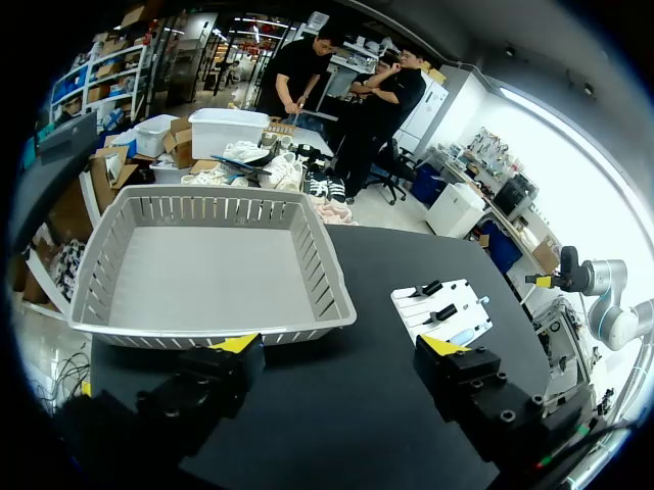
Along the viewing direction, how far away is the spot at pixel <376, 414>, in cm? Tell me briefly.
22.7 centimeters, roughly.

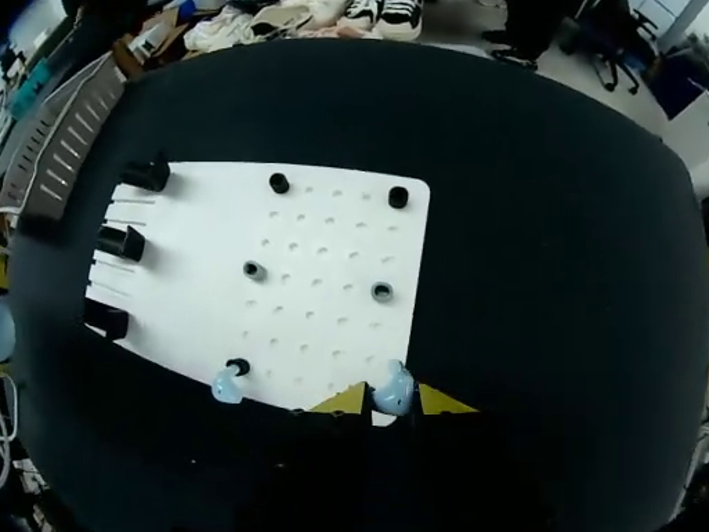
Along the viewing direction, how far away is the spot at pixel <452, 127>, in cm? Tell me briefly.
20.4 centimeters, roughly.

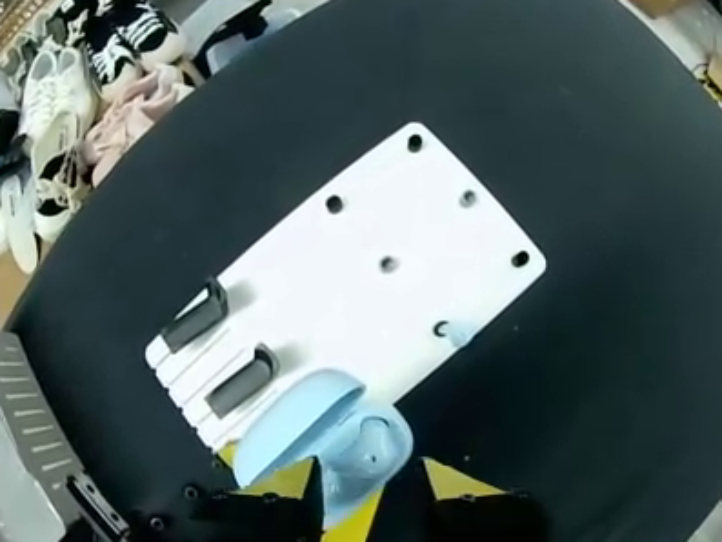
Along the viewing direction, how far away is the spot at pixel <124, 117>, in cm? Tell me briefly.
53.0 centimeters, roughly.

